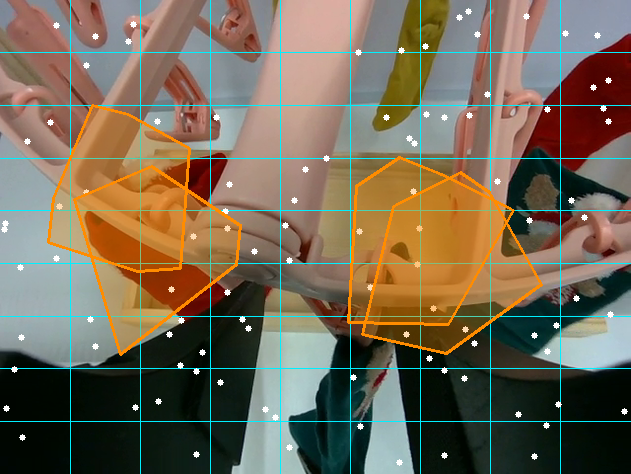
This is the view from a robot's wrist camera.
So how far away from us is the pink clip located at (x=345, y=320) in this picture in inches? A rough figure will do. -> The image puts the pink clip located at (x=345, y=320) at a depth of 5 in.
